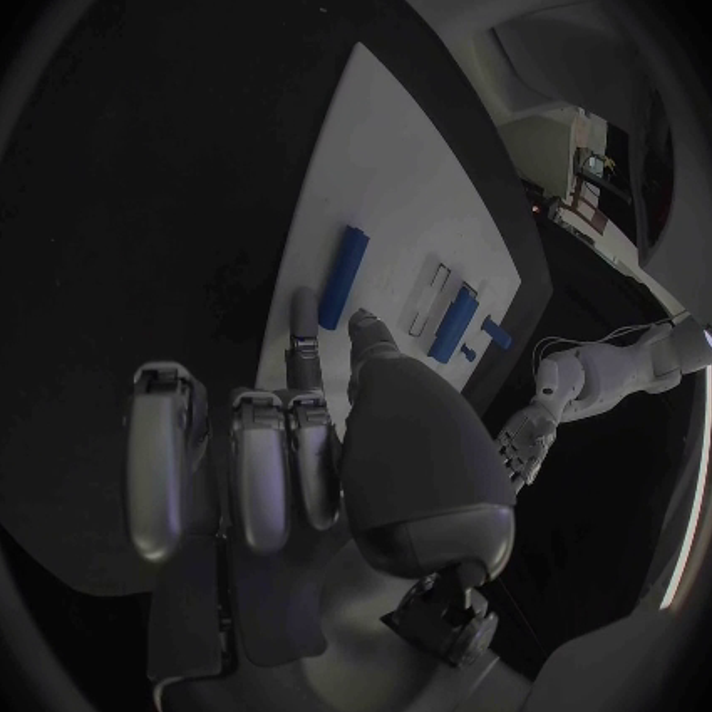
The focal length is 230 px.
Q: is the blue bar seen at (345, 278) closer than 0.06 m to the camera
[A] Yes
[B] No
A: B
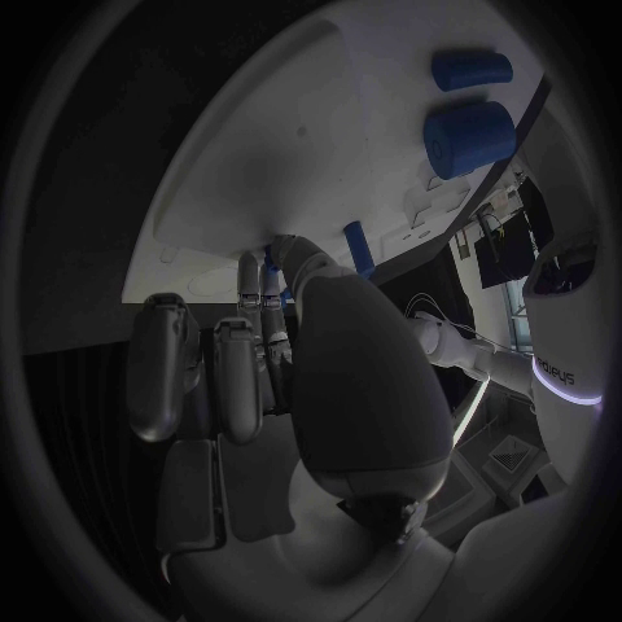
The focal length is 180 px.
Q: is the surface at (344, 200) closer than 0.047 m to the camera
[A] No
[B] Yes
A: A
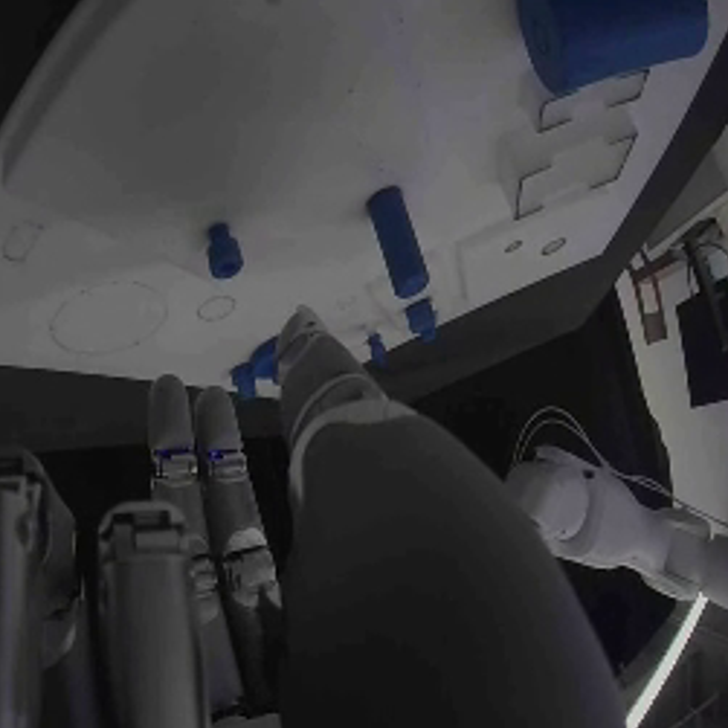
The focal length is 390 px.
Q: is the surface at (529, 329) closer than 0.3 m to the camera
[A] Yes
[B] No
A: B
